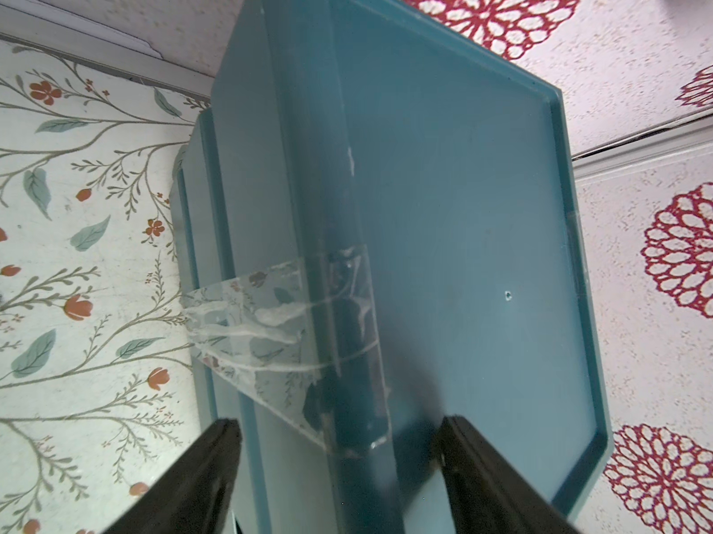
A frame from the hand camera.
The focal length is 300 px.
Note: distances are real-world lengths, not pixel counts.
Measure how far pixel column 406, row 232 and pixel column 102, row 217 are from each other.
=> 23.9 centimeters
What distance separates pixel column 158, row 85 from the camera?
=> 24.8 centimeters
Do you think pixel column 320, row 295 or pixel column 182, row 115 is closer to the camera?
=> Pixel column 320, row 295
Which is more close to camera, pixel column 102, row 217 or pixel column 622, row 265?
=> Pixel column 102, row 217
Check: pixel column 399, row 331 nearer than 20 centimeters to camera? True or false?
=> True
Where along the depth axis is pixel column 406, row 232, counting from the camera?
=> 9.7 centimeters
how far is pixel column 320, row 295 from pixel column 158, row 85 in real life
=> 28.3 centimeters
